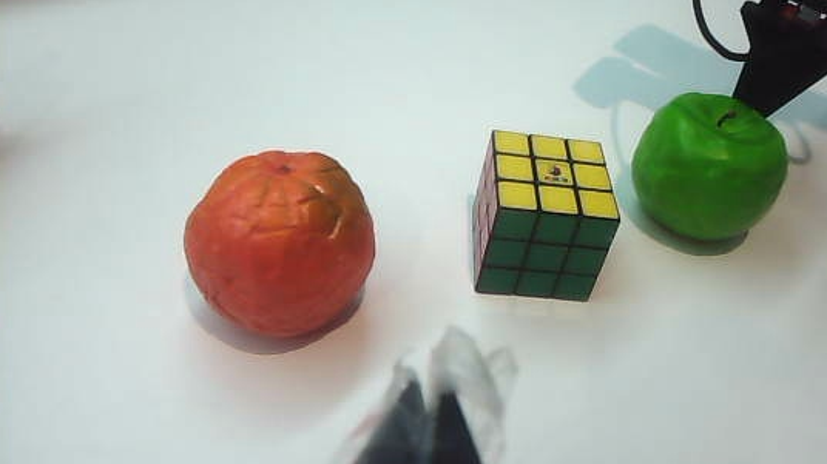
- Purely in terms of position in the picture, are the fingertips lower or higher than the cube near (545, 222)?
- lower
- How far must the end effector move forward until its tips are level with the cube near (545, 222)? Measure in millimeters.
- 189 millimeters
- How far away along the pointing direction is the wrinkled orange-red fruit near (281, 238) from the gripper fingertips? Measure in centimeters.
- 14.3 centimeters
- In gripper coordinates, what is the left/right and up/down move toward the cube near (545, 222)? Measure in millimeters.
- 30 millimeters to the right, 107 millimeters down
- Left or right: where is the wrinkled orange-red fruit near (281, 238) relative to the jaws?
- left
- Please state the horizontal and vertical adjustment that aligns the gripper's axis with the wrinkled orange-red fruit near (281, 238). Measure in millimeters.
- 71 millimeters to the left, 81 millimeters down
